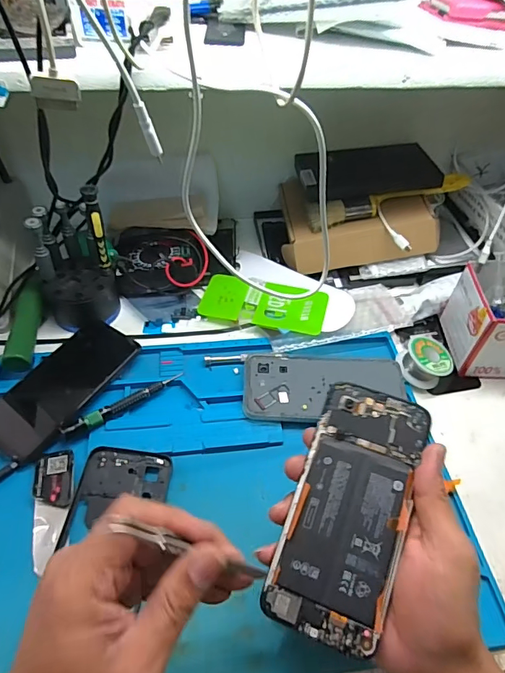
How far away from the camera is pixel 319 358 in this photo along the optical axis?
50.6 centimetres

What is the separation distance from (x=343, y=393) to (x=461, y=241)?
16.72 inches

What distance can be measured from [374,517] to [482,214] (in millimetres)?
508

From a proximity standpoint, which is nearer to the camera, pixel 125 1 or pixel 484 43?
pixel 125 1

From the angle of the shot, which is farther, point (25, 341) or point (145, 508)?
point (25, 341)

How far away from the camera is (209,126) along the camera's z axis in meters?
0.606

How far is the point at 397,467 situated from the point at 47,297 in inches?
16.18

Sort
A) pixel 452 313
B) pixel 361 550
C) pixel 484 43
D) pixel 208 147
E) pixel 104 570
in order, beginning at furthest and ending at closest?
pixel 208 147, pixel 452 313, pixel 484 43, pixel 361 550, pixel 104 570

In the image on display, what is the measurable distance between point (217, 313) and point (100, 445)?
210 millimetres

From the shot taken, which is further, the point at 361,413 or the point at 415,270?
the point at 415,270

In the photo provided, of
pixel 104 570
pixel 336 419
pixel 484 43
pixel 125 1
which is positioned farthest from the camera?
pixel 484 43

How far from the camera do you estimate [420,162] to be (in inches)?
25.36

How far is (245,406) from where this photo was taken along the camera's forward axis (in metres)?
0.461

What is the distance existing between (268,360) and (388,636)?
28.2cm

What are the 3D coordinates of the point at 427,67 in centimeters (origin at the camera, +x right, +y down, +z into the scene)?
(16.3, -24.9, 41.1)

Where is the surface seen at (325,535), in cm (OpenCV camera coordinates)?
(5.0, 13.5, 30.1)

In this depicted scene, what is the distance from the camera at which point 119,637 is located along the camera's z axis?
0.733ft

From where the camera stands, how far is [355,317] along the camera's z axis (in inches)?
21.39

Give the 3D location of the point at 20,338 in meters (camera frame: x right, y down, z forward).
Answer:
(-0.253, 0.002, 0.484)

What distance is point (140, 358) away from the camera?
1.642ft

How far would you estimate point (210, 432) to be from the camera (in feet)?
1.466

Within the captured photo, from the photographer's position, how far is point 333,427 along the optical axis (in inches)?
12.89

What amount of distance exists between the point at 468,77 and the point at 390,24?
89 mm
